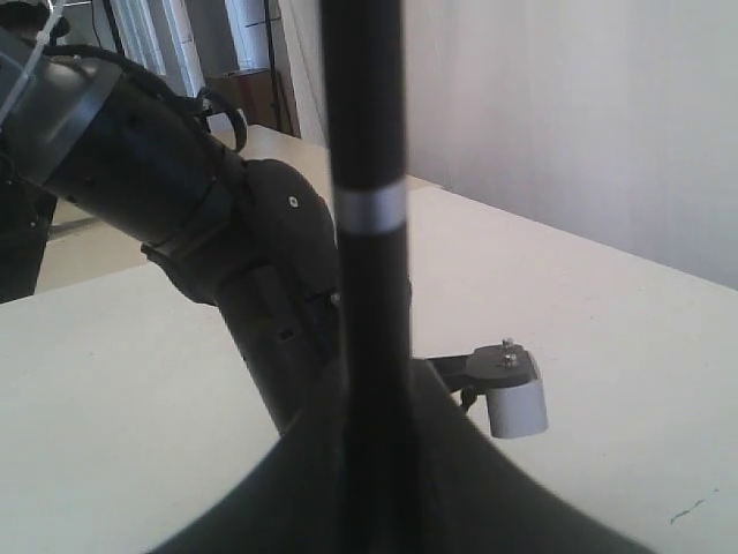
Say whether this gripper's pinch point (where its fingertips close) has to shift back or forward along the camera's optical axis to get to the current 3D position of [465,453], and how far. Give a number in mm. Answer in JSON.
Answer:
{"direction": "back", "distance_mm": 37}

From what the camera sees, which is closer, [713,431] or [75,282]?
[713,431]

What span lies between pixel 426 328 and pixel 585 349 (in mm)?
153

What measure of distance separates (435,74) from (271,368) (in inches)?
41.38

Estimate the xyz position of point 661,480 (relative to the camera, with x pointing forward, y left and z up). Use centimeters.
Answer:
(35.9, -18.3, -14.2)

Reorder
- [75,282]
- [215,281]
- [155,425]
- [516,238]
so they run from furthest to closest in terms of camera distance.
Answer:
[75,282], [516,238], [155,425], [215,281]

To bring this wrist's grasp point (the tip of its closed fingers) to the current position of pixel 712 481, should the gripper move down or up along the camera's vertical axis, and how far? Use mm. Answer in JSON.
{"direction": "down", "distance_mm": 107}

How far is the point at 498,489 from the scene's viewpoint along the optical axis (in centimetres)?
7.4

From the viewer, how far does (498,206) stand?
3.593 feet

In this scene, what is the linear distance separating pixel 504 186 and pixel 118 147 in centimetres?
91.3

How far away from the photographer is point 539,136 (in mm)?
927

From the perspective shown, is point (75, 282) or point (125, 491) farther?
point (75, 282)

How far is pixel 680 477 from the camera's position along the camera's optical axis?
359 mm

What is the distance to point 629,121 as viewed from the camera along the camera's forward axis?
0.74 meters

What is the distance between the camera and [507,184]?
1.05m

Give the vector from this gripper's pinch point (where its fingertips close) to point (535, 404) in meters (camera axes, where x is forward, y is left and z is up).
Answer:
(0.107, -0.065, -0.027)

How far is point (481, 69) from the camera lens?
103.1 centimetres

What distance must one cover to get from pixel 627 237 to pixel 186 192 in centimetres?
71.8

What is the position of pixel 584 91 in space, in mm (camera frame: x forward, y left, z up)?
(806, -304, 227)

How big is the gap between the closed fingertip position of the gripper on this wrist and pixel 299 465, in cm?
4.1

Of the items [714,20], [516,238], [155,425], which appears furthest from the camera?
[516,238]

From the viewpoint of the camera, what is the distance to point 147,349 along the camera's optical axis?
24.80 inches

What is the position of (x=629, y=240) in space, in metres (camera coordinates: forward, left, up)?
(0.801, -0.366, 0.017)

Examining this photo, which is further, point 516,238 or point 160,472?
point 516,238

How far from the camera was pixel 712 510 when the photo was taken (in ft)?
1.09

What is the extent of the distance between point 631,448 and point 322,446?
14.50 inches

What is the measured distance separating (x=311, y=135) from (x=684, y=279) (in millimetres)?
1776
